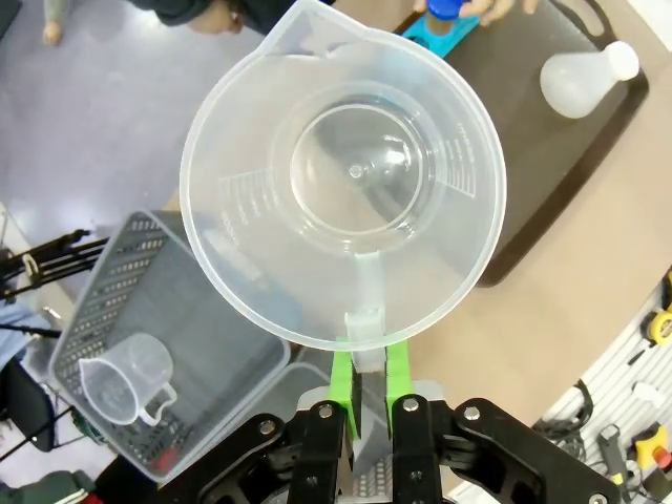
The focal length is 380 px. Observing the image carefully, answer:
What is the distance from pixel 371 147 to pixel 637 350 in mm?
742

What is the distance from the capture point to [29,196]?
58.94 inches

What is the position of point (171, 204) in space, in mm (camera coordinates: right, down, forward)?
(-223, -72, 474)

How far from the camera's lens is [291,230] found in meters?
0.172

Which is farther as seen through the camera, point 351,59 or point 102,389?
point 102,389

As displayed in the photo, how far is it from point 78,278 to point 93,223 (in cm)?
28.1

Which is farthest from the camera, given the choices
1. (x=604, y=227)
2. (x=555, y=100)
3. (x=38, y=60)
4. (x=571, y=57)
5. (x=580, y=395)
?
(x=38, y=60)

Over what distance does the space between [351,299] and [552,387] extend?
1.558 ft

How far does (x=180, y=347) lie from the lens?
50.1 cm

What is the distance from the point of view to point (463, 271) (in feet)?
0.374

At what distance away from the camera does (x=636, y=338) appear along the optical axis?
57.3 cm

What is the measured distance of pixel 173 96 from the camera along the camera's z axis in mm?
1354

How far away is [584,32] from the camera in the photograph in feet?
1.219

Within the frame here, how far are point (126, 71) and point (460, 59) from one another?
5.057 feet

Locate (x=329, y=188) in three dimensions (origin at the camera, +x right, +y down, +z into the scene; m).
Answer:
(-0.005, -0.034, 0.186)

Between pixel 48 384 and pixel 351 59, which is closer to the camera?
pixel 351 59

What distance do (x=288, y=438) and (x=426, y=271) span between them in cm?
7.6

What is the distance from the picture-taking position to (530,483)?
2.91 inches

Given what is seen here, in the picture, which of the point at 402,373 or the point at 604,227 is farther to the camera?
the point at 604,227

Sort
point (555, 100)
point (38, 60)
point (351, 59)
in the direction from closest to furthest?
point (351, 59)
point (555, 100)
point (38, 60)

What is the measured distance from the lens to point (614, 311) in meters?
0.440

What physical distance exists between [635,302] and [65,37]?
235.8 centimetres

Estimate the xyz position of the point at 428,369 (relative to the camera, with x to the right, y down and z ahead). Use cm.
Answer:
(11.9, 14.6, 48.0)
